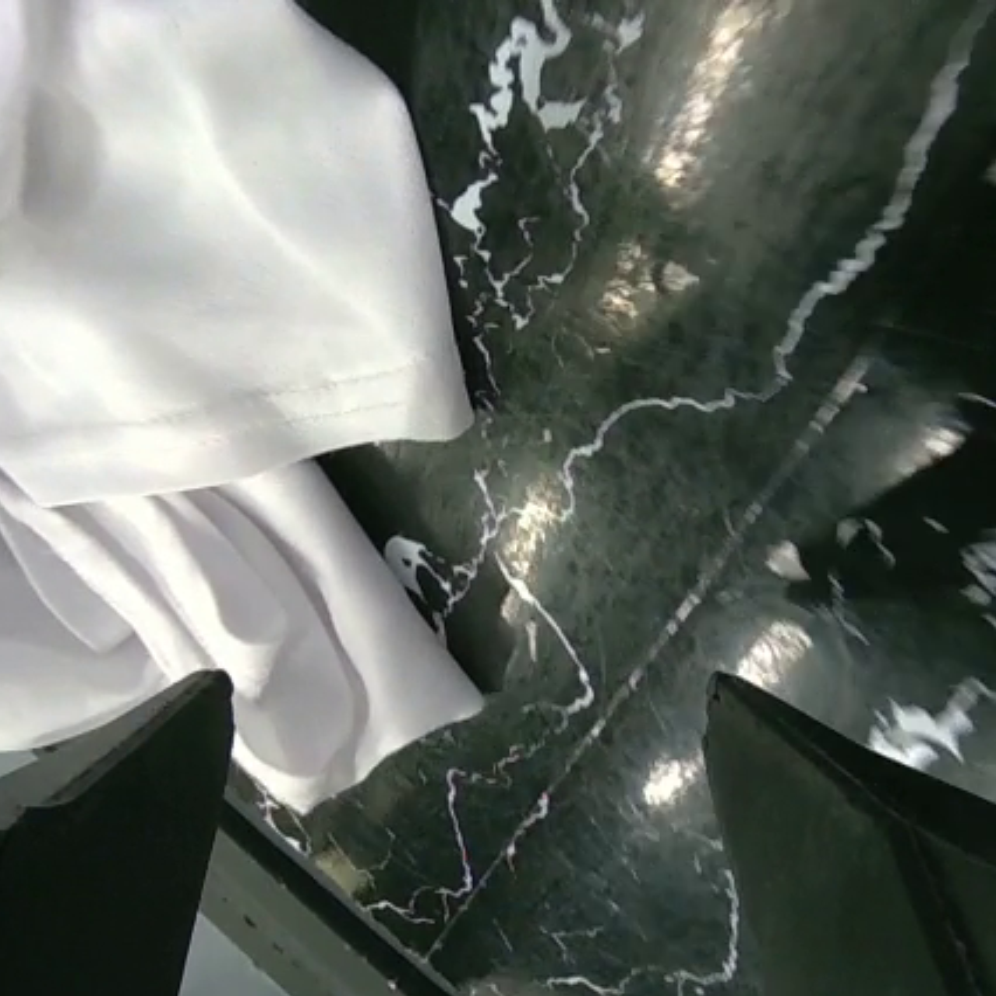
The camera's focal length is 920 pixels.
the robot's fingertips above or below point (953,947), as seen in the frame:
above
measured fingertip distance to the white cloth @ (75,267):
11.2 cm
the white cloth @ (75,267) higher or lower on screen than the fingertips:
higher
